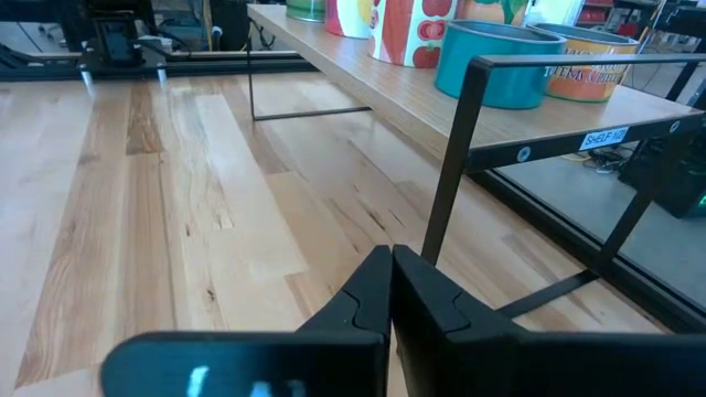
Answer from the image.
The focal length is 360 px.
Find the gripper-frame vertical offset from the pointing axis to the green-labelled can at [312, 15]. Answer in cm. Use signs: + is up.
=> 10.6
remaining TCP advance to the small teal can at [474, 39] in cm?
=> 9.3
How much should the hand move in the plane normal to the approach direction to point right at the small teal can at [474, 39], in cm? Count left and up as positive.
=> (-4.7, 6.9)
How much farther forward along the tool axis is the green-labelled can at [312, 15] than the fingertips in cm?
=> 31.1
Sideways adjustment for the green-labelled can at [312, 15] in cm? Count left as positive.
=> 5.7
